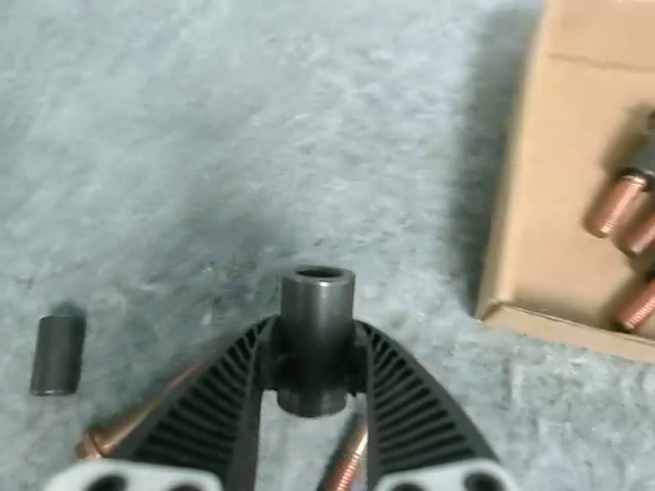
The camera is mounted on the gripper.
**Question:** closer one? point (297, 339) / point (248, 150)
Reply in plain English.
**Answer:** Point (297, 339) is closer to the camera.

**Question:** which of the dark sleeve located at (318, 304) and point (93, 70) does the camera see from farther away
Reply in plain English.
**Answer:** The more distant is point (93, 70).

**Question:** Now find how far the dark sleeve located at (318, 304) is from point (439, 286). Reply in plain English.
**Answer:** Just about 11.0 cm.

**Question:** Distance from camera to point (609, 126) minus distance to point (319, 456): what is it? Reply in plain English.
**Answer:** 3.9 cm, approximately.

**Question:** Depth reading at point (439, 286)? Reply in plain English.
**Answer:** It's roughly 21.2 cm from the lens.

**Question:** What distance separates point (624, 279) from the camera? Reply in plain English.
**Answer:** It's roughly 20.5 cm from the lens.

